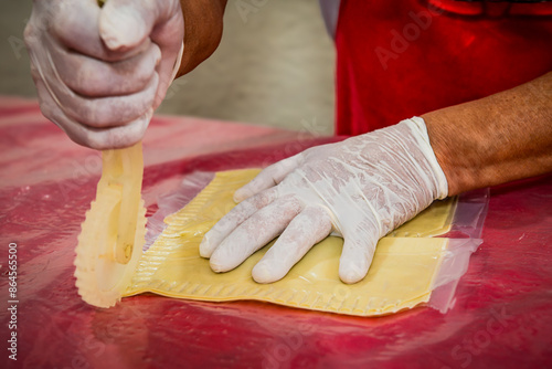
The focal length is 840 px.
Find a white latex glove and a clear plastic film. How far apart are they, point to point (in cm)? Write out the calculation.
White latex glove: at (330, 201), depth ≈ 62.7 cm
Clear plastic film: at (315, 275), depth ≈ 58.1 cm
Offset across the image ≈ 5.2 cm
Depth offset = 62.7 - 58.1 = 4.6 cm
Total distance = √(offset across the image² + depth offset²) = √(5.2² + 4.6²) = 6.9 cm
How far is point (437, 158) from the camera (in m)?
0.67
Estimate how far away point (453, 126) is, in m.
0.69
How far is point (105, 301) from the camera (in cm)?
55.7
